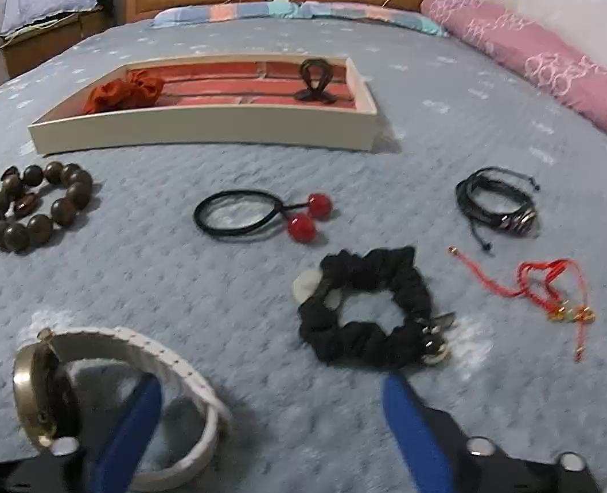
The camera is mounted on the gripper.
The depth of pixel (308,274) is 17 cm.
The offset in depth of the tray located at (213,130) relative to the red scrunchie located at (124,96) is -4 cm.
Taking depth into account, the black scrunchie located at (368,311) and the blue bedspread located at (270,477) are 9 cm apart.
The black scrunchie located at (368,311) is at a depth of 16 cm.
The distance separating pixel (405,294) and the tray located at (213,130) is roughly 21 cm.
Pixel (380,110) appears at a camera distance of 37 cm.
